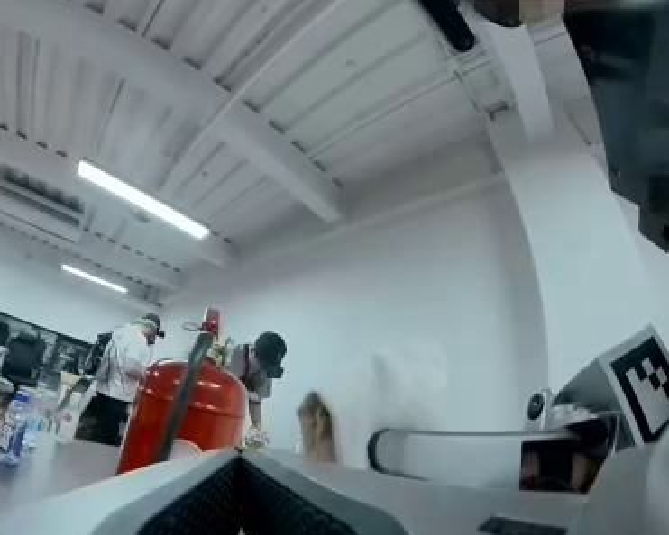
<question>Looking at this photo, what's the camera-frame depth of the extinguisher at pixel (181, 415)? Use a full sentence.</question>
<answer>The distance between the lens and the extinguisher at pixel (181, 415) is 0.18 m.</answer>
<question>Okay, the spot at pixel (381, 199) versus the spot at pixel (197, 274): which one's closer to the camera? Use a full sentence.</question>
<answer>Of the spot at pixel (381, 199) and the spot at pixel (197, 274), the shallower in depth is the spot at pixel (381, 199).</answer>
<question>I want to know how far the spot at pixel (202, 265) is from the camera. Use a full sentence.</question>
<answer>The scene depth at the spot at pixel (202, 265) is 4.10 m.</answer>
